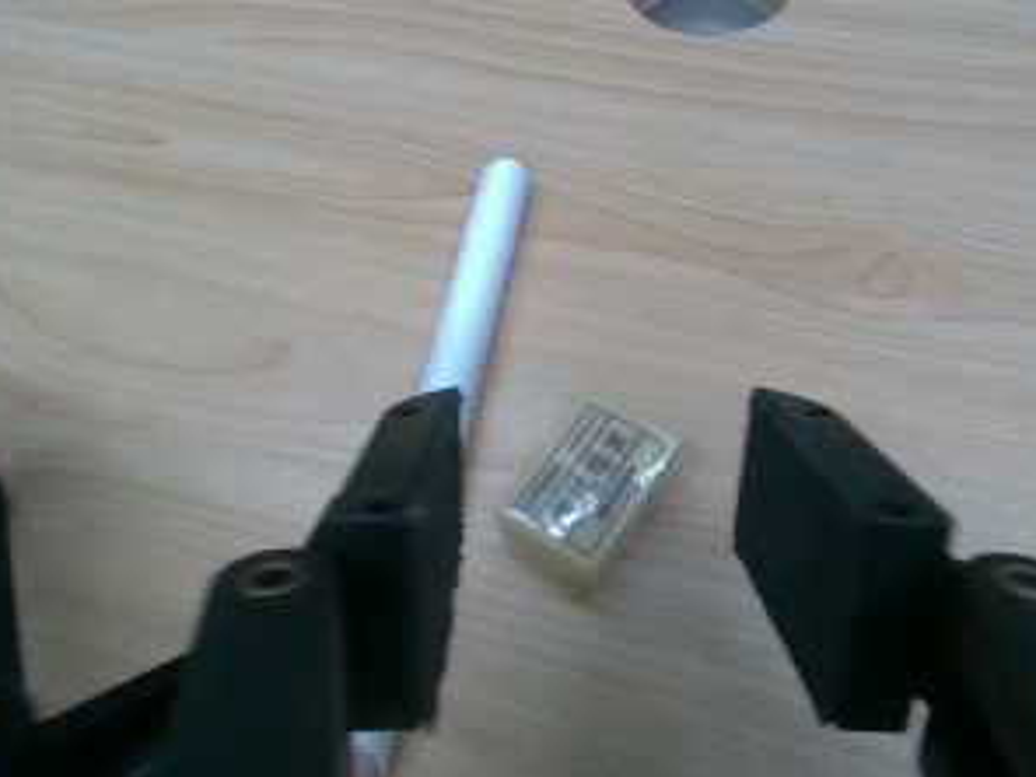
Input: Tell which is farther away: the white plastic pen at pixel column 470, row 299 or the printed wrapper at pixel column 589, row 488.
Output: the white plastic pen
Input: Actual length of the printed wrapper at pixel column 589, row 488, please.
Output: 3.3 centimetres
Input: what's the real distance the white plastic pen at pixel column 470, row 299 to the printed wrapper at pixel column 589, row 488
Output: 5.4 centimetres
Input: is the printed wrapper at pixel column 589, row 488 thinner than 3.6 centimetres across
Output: yes
